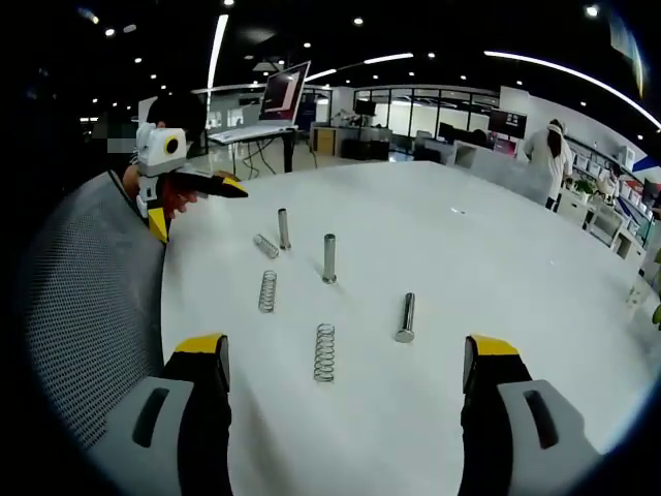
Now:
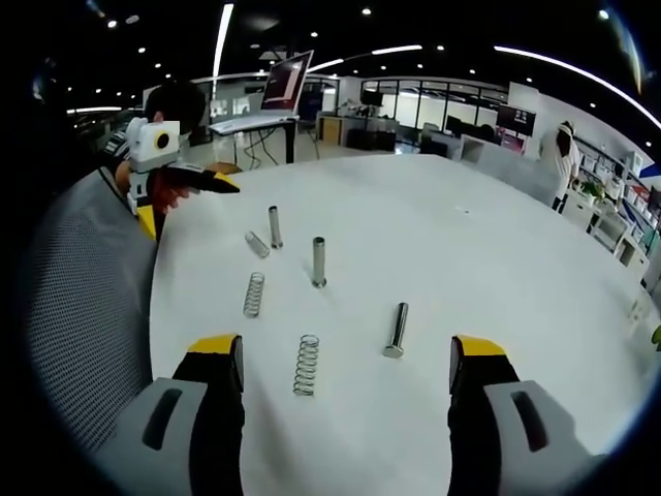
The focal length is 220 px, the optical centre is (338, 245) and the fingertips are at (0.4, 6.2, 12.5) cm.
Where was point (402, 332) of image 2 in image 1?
[411, 318]
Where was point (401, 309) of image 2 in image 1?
[408, 298]
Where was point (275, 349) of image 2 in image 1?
[290, 340]
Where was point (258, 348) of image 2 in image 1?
[274, 340]
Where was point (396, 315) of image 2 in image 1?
[405, 304]
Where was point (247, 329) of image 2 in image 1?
[262, 322]
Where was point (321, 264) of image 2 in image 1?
[332, 260]
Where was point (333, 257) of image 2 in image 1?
[341, 256]
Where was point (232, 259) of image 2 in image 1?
[241, 262]
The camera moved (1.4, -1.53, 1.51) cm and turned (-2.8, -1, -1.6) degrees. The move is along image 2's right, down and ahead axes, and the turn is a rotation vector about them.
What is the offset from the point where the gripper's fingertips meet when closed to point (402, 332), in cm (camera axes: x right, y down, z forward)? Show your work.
Match in image 1: (411, 318)
Lens distortion: too large to triangulate
Estimated depth ≈ 18.2 cm
Right of the camera ≈ 5.8 cm
Down from the camera ≈ 7.8 cm
Offset = (right, down, depth) − fingertips = (5.8, 7.8, 18.2) − (0.4, 6.2, 12.5) = (5.4, 1.6, 5.7) cm
Is that point where the fingertips would close? no
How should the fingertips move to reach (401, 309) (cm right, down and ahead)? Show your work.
Match in image 1: (408, 298)
Lens distortion: small
Without the rotation = (408, 298) rotated by (2.8, 1, 1.6) degrees = (410, 289)
Shift in y = 289 − 309 = -20 px
Pixels from centre = 289 − 245 = 44 px
Depth = (focal length × move down − pixels from centre × move ahead) / shift = (220 × (-1.53) − 44 × 1.51) / (-20) = (-336.6 − 66.44) / (-20) = -403.04 / (-20) = 20.2 cm
Right of the camera ≈ 6.1 cm
Down from the camera ≈ 6.2 cm
Offset = (right, down, depth) − fingertips = (6.1, 6.2, 20.2) − (0.4, 6.2, 12.5) = (5.7, 0.0, 7.7) cm
Is that point where the fingertips would close? no
